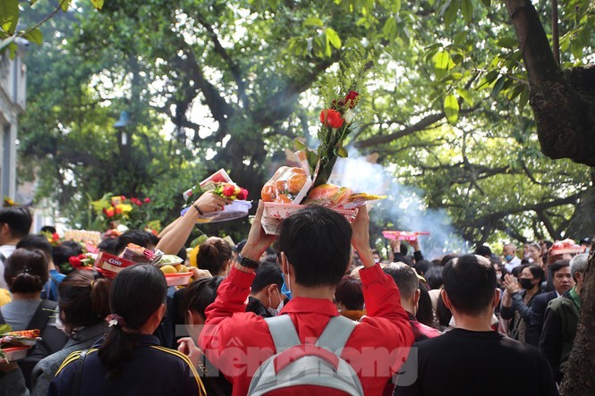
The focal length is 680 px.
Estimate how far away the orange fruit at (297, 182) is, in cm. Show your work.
Edge pixels: (296, 174), (296, 194)
Actual size ≈ 8.1 cm
Apparent size = 194 - 174 = 20 px
Depth = focal length × actual size / apparent size = 680 × 8.1 / 20 = 275.4 cm
